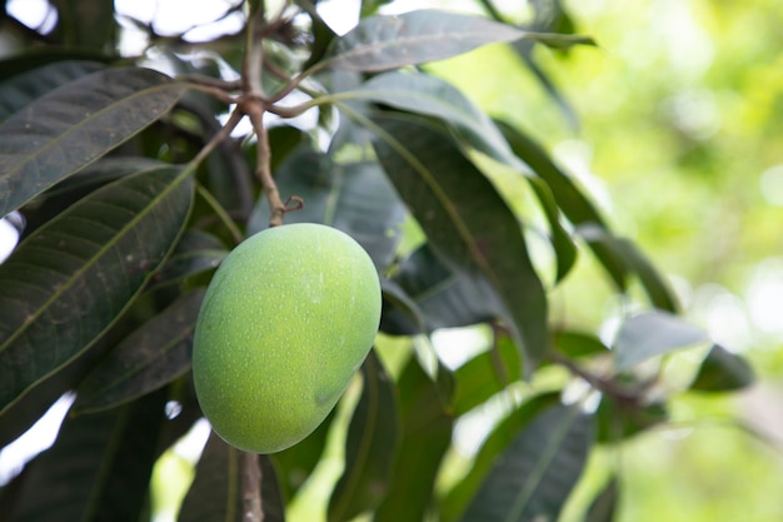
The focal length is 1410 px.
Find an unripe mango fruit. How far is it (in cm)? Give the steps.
Pixel: (283, 333)
Edge pixels: (230, 443), (333, 228)
Apparent size = √((333 − 230)² + (443 − 228)²) = 238 px
True size ≈ 9.9 cm
Distance from the camera = focal length × true size / apparent size = 1410 × 9.9 / 238 = 58.7 cm
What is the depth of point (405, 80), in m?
0.792
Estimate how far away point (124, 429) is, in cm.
81.9
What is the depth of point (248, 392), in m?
0.569
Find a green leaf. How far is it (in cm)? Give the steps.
Pixel: (423, 39)
Edge pixels: (330, 46), (585, 39)
Apparent size = √((585 − 330)² + (46 − 39)²) = 255 px
True size ≈ 13.8 cm
Distance from the camera = focal length × true size / apparent size = 1410 × 13.8 / 255 = 76.3 cm
